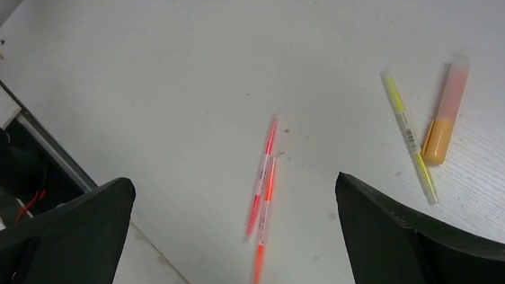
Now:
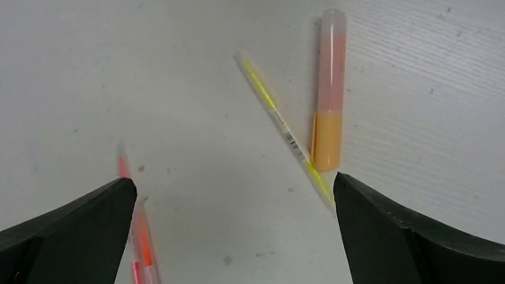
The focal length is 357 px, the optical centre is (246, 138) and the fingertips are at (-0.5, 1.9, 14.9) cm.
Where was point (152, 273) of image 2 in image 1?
[268, 207]
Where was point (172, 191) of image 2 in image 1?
[304, 152]
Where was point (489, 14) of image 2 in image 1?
out of view
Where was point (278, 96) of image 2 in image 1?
[406, 105]
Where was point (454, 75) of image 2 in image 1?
out of view
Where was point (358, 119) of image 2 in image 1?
[465, 134]
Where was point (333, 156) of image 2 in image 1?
[441, 151]
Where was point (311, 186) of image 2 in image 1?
[416, 173]
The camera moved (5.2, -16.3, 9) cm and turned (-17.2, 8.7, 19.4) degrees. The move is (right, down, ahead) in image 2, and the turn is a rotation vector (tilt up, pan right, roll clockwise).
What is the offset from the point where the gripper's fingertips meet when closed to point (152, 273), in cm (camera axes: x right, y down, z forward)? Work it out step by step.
Match in image 1: (268, 207)
Lens distortion: small
Corrected for the turn = (268, 207) rotated by (17.2, -8.7, -19.4) degrees = (218, 99)
Parallax in y = 99 - 273 = -174 px
Pixels from centre = 99 - 138 = -39 px
Depth = (focal length * move down - pixels from centre * move ahead) / parallax = (357 * (-16.3) - (-39) * 9) / (-174) = (-5819.1 - (-351)) / (-174) = -5468.1 / (-174) = 31.4 cm
Right of the camera = (x - centre x) * depth / focal length = (152 - 246) * 31.4 / 357 = -8.3 cm
Down from the camera = (y - centre y) * depth / focal length = (273 - 138) * 31.4 / 357 = 11.9 cm
From the fingertips = (right, down, depth) - fingertips = (-8.3, 11.9, 31.4) - (-0.5, 1.9, 14.9) = (-7.8, 10.0, 16.5) cm
Between the fingers? no
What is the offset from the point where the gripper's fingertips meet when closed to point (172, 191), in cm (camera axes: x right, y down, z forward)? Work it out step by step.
Match in image 1: (304, 152)
Lens distortion: small
Corrected for the turn = (304, 152) rotated by (17.2, -8.7, -19.4) degrees = (234, 33)
Parallax in y = 33 - 191 = -158 px
Pixels from centre = 33 - 138 = -105 px
Depth = (focal length * move down - pixels from centre * move ahead) / parallax = (357 * (-16.3) - (-105) * 9) / (-158) = (-5819.1 - (-945)) / (-158) = -4874.1 / (-158) = 30.8 cm
Right of the camera = (x - centre x) * depth / focal length = (172 - 246) * 30.8 / 357 = -6.4 cm
Down from the camera = (y - centre y) * depth / focal length = (191 - 138) * 30.8 / 357 = 4.6 cm
From the fingertips = (right, down, depth) - fingertips = (-6.4, 4.6, 30.8) - (-0.5, 1.9, 14.9) = (-5.9, 2.7, 15.9) cm
Between the fingers? no
